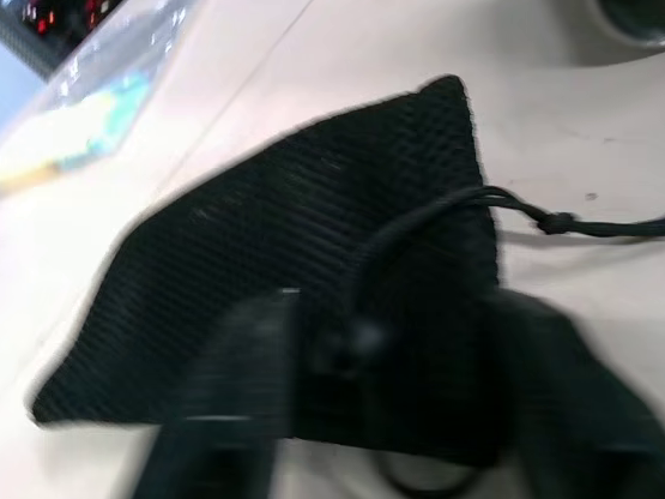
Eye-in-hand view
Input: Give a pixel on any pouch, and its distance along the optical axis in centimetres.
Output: column 316, row 252, 12 centimetres
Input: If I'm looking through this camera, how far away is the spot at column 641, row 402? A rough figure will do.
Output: ~7 centimetres
